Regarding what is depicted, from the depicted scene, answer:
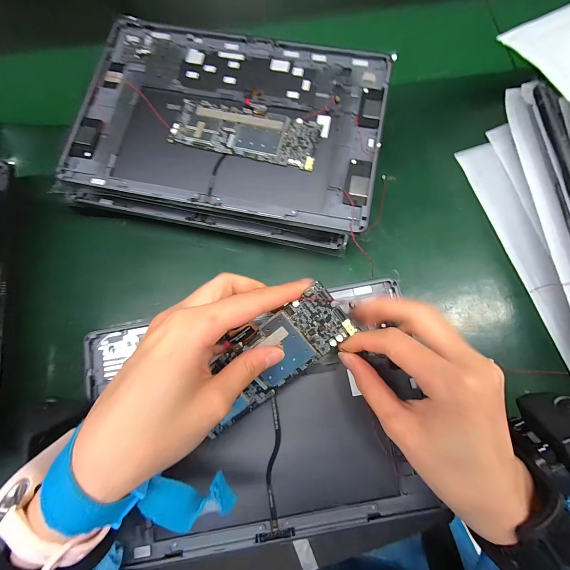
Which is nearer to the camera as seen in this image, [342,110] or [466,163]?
[342,110]

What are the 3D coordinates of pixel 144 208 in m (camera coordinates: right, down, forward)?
(-0.129, -0.070, 0.251)

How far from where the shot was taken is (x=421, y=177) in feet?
0.905

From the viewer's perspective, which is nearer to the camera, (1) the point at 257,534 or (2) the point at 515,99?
(1) the point at 257,534

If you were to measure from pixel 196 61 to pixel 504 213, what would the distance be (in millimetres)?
319

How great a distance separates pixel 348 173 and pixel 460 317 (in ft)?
0.524

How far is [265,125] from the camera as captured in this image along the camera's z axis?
232 mm

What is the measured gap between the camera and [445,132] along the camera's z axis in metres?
0.280

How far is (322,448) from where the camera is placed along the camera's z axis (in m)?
0.227

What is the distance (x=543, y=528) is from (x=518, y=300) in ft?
0.557

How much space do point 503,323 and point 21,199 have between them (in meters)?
0.472

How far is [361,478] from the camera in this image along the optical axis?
0.701ft

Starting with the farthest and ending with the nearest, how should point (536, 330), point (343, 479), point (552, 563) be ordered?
point (536, 330), point (343, 479), point (552, 563)

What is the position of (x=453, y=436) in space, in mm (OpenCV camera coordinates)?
(83, 75, 135)

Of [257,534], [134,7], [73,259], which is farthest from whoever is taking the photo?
[134,7]

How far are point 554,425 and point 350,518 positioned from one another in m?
0.142

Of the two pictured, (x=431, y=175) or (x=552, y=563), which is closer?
(x=552, y=563)

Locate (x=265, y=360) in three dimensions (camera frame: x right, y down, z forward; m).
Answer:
(-0.012, 0.046, 0.166)

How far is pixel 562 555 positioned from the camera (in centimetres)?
13.4

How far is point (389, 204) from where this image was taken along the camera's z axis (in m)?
0.269

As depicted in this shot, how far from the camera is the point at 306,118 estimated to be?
0.233 meters

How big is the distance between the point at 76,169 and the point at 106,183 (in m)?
0.029

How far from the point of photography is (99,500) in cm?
11.4
